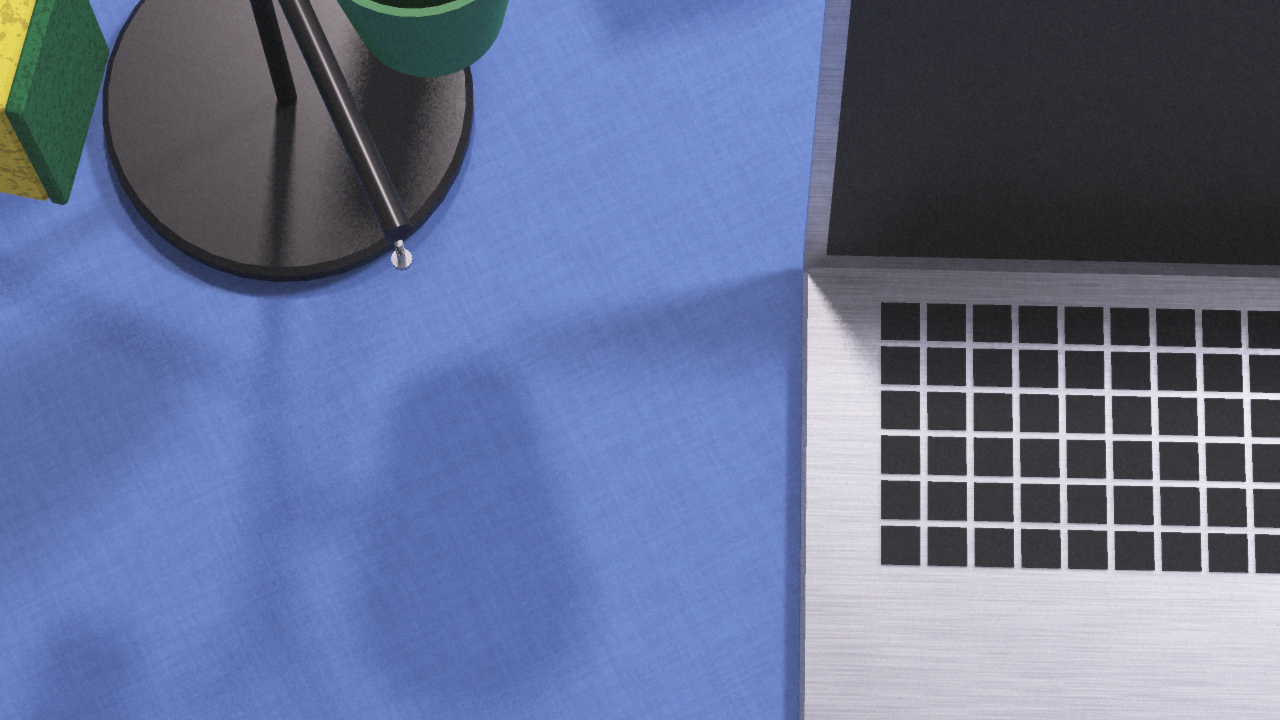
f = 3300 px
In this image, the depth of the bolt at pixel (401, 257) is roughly 111 centimeters.
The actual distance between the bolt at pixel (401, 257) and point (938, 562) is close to 33 centimeters.
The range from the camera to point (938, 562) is 134 centimeters.
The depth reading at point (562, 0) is 142 centimeters.
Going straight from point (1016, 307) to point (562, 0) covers 24 centimeters.
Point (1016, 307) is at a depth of 137 centimeters.
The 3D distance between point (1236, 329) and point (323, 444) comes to 38 centimeters.
